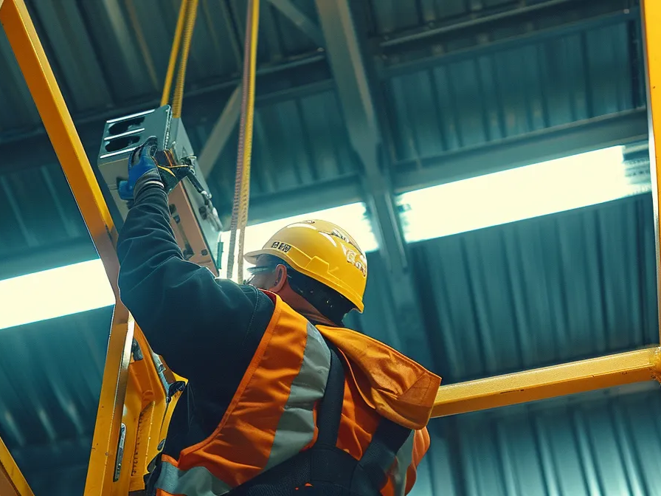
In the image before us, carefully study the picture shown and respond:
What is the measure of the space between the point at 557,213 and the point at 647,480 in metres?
2.24

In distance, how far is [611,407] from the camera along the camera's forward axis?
686cm

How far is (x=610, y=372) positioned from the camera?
9.46ft

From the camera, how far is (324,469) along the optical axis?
86.9 inches

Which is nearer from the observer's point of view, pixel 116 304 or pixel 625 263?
pixel 116 304

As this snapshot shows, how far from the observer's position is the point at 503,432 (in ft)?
22.3

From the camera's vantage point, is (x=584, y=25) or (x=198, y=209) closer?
(x=198, y=209)

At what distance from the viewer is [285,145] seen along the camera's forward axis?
5.70m

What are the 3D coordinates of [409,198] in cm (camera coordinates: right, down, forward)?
(57, -36, 575)

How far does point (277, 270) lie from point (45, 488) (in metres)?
5.09

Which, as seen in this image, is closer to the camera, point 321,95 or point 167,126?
point 167,126

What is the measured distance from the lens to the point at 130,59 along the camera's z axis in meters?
5.25

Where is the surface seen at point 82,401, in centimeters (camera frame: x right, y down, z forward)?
(-225, 139, 682)

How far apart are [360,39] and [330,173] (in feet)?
3.58

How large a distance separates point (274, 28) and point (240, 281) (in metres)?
2.83

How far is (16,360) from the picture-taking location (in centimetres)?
650

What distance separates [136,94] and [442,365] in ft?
11.7

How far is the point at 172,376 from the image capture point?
10.5 ft

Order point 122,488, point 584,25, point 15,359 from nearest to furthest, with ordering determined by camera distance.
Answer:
1. point 122,488
2. point 584,25
3. point 15,359

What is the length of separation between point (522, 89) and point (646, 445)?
313 cm

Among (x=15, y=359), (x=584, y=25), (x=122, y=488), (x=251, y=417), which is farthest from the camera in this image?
(x=15, y=359)

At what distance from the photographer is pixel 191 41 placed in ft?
17.6

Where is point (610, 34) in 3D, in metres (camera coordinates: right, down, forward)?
(1.90, -1.46, 5.52)
